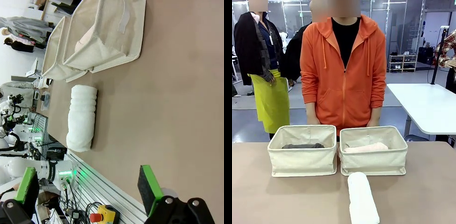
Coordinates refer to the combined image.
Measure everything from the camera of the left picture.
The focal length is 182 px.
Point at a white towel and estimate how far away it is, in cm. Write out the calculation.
Pixel: (81, 117)
Edges: (78, 152), (84, 85)
Size in the image = sqrt((84 - 78)^2 + (152 - 85)^2) = 67 px
Actual size ≈ 21.2 cm
Depth = focal length * actual size / size in the image = 182 * 21.2 / 67 = 57.6 cm
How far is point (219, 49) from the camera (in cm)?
22.6
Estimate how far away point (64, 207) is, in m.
1.11
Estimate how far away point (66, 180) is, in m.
1.03
